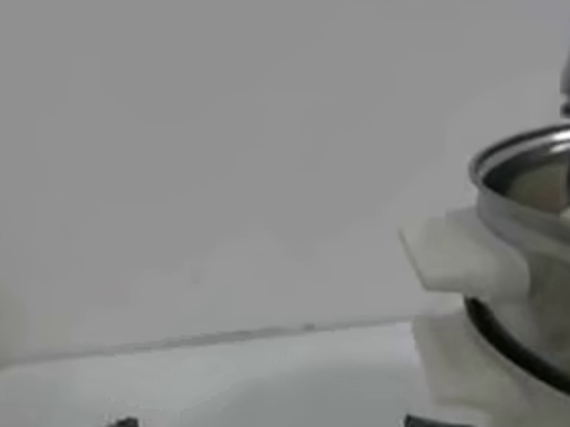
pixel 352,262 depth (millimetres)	679
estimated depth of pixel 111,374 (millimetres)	641
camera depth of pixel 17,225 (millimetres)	649
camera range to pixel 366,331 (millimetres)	676
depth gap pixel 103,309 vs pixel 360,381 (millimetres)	92
